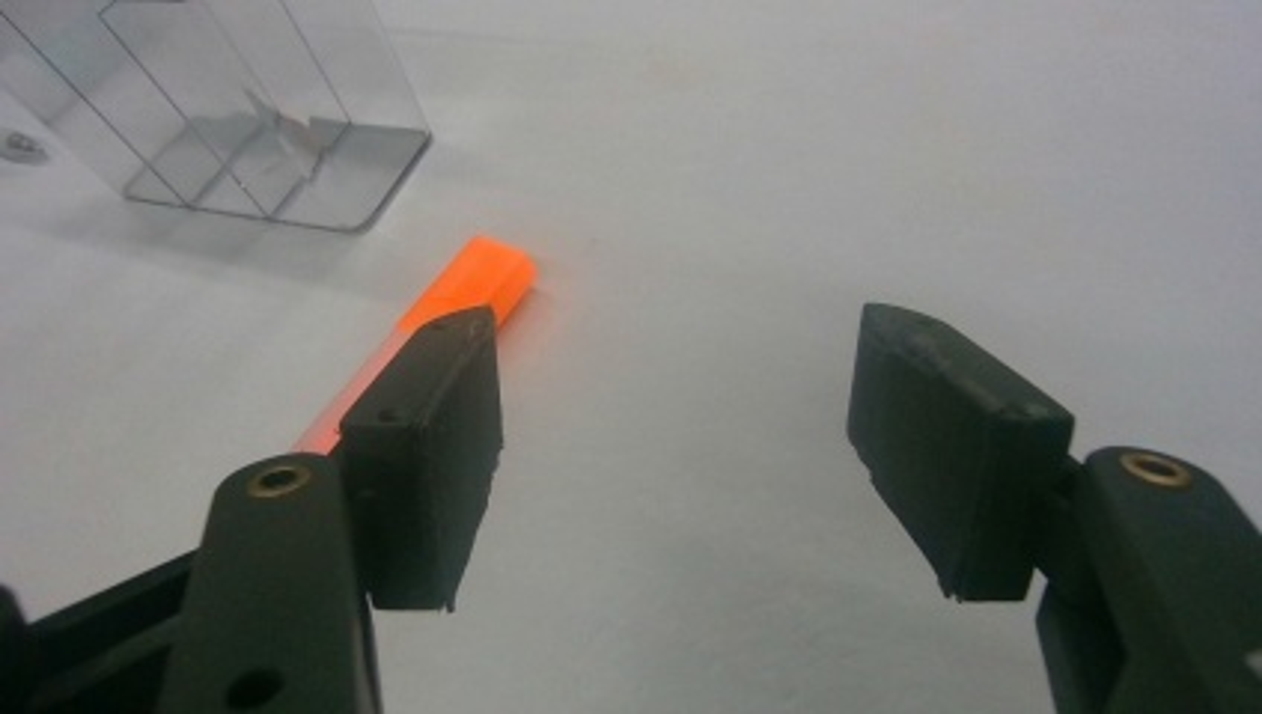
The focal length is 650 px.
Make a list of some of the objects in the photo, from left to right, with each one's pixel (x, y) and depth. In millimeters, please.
clear plastic holder: [293, 111]; 194 mm
orange marker: [486, 272]; 194 mm
small metal object: [1159, 471]; 78 mm

